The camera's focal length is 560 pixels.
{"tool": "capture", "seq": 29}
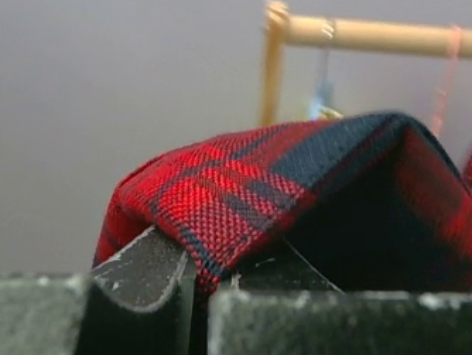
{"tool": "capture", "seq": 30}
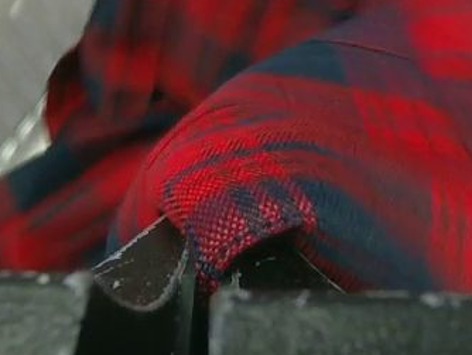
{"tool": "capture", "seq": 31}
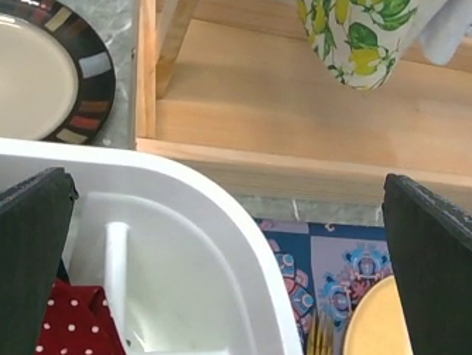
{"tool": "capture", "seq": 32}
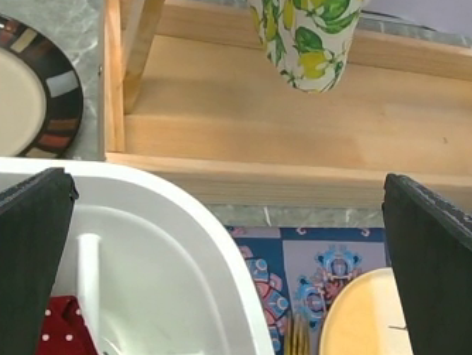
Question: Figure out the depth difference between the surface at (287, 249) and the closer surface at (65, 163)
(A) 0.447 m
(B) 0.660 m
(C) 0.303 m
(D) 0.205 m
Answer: (D) 0.205 m

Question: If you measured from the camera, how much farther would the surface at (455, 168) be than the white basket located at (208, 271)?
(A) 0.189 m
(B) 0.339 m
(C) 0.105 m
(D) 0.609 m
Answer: (B) 0.339 m

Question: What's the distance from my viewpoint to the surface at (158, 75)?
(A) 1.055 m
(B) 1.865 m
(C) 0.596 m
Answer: (C) 0.596 m

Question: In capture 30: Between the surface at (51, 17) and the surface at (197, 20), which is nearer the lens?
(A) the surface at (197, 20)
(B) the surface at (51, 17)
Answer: (A) the surface at (197, 20)

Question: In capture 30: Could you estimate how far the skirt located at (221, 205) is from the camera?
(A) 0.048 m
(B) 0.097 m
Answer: (B) 0.097 m

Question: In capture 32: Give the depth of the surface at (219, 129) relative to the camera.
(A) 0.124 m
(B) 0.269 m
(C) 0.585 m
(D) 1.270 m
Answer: (C) 0.585 m

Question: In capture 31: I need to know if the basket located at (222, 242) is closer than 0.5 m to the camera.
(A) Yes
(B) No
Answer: (A) Yes

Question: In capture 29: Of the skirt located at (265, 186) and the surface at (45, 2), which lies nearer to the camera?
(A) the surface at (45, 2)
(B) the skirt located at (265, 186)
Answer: (B) the skirt located at (265, 186)

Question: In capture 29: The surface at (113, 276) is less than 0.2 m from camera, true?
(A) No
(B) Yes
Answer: (B) Yes

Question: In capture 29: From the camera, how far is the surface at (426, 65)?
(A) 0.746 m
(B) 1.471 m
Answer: (A) 0.746 m

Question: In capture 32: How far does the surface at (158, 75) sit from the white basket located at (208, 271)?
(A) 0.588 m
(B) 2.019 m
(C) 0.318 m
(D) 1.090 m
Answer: (C) 0.318 m

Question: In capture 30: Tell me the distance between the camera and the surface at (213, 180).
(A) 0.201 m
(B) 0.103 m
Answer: (B) 0.103 m

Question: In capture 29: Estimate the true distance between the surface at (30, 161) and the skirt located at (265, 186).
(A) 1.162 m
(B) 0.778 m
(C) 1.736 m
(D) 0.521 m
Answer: (B) 0.778 m

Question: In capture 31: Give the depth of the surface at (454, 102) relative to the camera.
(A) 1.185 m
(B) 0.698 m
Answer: (B) 0.698 m

